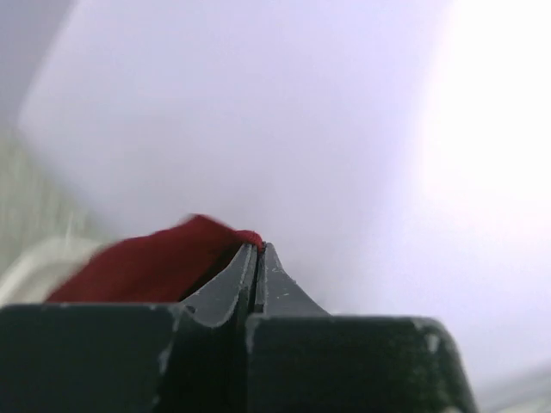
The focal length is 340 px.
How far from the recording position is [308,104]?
473 millimetres

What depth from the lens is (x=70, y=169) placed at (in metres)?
0.605

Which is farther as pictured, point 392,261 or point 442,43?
point 392,261

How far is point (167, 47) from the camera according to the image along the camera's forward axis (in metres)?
0.496

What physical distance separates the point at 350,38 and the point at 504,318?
476 mm

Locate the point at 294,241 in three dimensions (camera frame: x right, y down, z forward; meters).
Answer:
(0.035, 0.056, 0.575)

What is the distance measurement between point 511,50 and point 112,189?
25.59 inches

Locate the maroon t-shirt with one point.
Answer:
[156,262]

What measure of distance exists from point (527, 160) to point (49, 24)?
0.710 m

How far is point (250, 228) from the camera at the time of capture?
0.589 meters

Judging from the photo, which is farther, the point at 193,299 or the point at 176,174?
the point at 176,174

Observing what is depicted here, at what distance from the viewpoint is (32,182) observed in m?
0.542

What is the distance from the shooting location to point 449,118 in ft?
1.391

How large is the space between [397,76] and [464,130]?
0.110 meters

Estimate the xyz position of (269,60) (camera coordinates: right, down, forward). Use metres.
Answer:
(-0.006, -0.205, 0.464)

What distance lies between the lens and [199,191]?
0.587 meters

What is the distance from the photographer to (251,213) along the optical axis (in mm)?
577

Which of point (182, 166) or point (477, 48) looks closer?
point (477, 48)
